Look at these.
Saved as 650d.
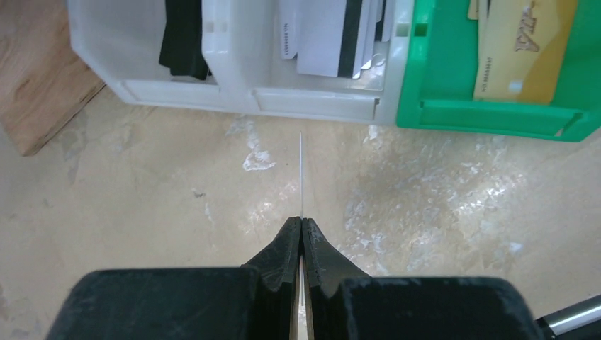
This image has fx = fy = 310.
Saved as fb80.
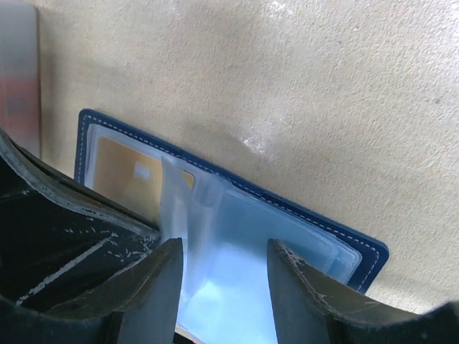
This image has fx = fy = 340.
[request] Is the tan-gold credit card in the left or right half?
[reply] left
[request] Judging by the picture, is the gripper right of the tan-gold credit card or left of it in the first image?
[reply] left
